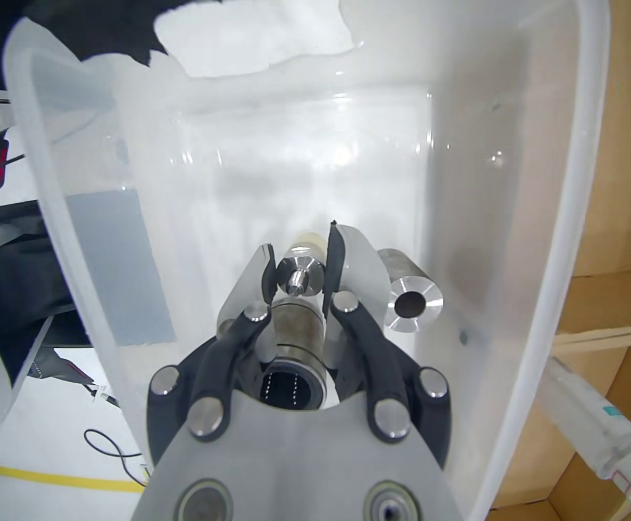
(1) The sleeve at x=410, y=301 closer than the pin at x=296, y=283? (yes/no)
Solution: No.
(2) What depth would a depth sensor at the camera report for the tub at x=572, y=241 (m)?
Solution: About 0.085 m.
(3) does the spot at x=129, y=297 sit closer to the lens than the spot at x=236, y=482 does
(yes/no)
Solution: No.
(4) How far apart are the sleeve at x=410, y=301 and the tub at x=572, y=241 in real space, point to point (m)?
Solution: About 0.080 m.
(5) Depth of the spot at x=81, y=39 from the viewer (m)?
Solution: About 0.071 m.
